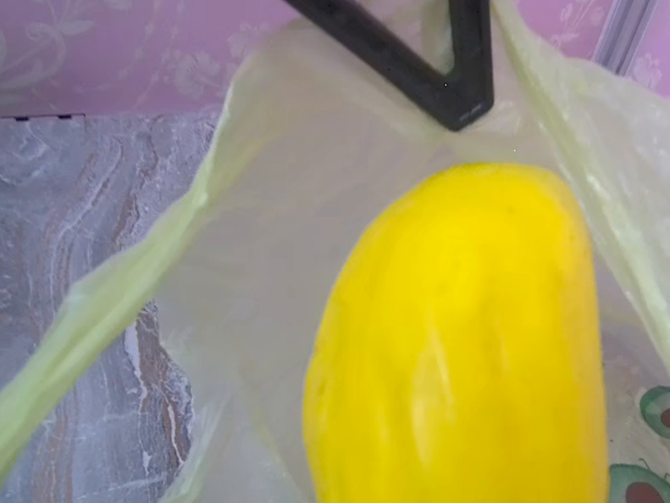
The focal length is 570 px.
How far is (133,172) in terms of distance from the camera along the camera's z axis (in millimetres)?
472

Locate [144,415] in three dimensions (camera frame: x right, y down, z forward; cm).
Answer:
(-9.7, 8.2, 32.8)

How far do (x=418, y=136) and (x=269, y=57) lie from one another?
0.045 meters

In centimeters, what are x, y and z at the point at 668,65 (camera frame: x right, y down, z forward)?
(43.0, -22.5, 67.4)

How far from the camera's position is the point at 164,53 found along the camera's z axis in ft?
1.910

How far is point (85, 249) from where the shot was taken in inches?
16.24

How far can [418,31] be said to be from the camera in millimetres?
154

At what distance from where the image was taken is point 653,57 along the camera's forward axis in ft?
2.277

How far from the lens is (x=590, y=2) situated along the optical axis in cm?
69.1

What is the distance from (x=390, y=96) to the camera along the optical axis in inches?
6.40

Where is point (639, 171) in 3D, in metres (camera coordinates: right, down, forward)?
(0.080, -0.020, 0.138)

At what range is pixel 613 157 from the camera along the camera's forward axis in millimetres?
139

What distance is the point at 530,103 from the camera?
149 mm
